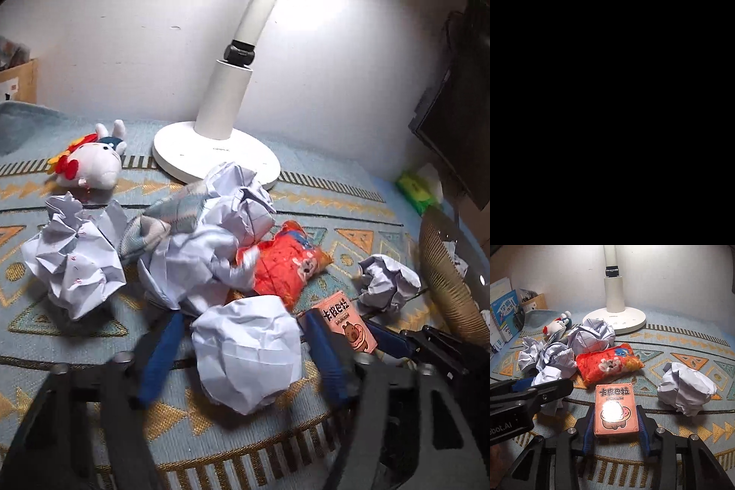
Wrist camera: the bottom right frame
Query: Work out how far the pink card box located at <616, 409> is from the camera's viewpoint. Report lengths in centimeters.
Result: Approx. 10.7 cm
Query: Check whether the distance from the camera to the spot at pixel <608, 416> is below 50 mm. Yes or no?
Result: No
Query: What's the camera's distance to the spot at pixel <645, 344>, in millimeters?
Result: Approx. 205 mm
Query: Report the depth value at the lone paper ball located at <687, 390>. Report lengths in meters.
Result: Approx. 0.086 m
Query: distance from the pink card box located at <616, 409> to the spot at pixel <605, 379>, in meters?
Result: Approx. 0.058 m
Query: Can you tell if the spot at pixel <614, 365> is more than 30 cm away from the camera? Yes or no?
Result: No
